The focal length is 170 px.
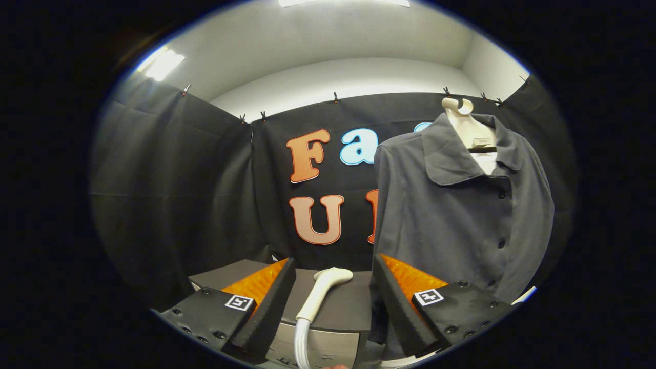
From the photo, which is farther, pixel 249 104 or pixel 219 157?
pixel 249 104

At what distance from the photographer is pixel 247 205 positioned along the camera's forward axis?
1.038 meters

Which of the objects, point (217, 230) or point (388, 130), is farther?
point (388, 130)

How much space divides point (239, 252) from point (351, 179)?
2.834 feet

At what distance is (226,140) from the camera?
0.910 meters

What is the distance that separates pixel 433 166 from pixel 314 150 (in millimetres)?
905

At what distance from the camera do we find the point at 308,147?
1.077 meters

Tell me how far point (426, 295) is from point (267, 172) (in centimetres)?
121.1

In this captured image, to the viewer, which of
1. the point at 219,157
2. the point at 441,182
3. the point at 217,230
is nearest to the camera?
the point at 441,182

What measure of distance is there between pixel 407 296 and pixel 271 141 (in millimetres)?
1306

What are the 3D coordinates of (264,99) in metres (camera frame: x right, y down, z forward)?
(-0.673, -1.049, 1.337)

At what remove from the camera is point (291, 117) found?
115.5cm

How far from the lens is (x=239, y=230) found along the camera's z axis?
3.025 ft

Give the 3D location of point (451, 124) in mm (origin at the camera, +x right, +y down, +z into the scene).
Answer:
(221, -141, 227)

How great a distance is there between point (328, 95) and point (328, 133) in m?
0.451

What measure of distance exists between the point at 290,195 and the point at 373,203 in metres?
0.529

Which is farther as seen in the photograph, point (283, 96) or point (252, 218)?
point (283, 96)

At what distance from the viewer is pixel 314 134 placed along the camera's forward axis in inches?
42.41

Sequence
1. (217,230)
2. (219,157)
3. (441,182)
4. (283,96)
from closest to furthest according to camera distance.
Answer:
(441,182), (217,230), (219,157), (283,96)

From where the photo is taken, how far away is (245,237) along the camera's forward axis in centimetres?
95.0

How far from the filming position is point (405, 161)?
26.1 centimetres

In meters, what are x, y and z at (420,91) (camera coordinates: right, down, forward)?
(0.674, -0.869, 0.917)

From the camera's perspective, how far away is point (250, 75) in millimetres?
1401
